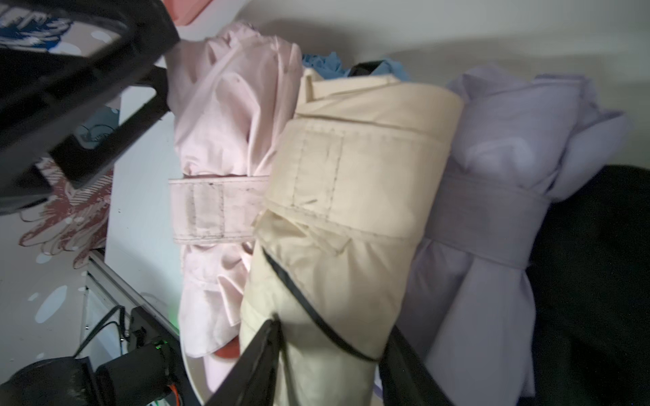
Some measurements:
How big is the sideways gap from the hand to the cream umbrella @ x=352, y=176, and which way, in centimetres? Use a full sentence.
Answer:
For the fingers to line up with the cream umbrella @ x=352, y=176, the hand should shift 0.8cm right.
How big is the sideways gap from the hand to the lilac umbrella @ x=510, y=168, and which way, in centimetres? Use a full sentence.
Answer:
For the fingers to line up with the lilac umbrella @ x=510, y=168, the hand should shift 7.0cm right.
How far ahead of the fingertips, in the direction they point, is the lilac umbrella @ x=510, y=168, in centimetres? Use a full sentence.
Answer:
In the pointing direction, the distance still to close between the jaws and the lilac umbrella @ x=510, y=168 is 2.2cm.
Compute the depth of the cream umbrella @ x=352, y=176 in camera coordinates. [centimetres] Use a full sentence.
Answer:
Relative to the camera, the cream umbrella @ x=352, y=176 sits at a depth of 7.2cm.
For the gripper to line up with the cream umbrella @ x=352, y=176, what vertical move in the gripper frame is needed, in centimetres? Use a full sentence.
Answer:
The up/down offset of the cream umbrella @ x=352, y=176 from the tool axis, in the end effector's frame, is 6.2cm up.
Please report the up or down distance, in the wrist camera image, between the gripper's pointing line and the lilac umbrella @ x=510, y=168. [centimetres] Use a full sentence.
Answer:
The gripper's vertical error to the lilac umbrella @ x=510, y=168, expressed in its own frame, is 5.9cm up.
